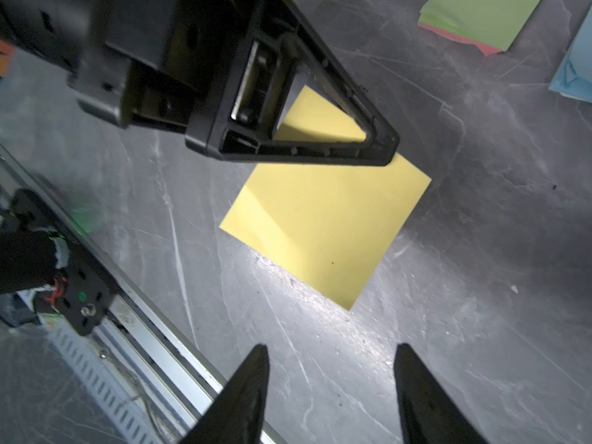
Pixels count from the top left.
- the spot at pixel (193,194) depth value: 287 mm
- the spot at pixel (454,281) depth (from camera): 191 mm
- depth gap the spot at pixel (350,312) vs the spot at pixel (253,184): 91 mm
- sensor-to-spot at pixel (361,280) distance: 128 mm
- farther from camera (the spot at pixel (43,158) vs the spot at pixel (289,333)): The spot at pixel (43,158)
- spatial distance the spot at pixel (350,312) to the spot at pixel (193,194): 202 mm
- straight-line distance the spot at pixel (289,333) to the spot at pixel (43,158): 401 mm
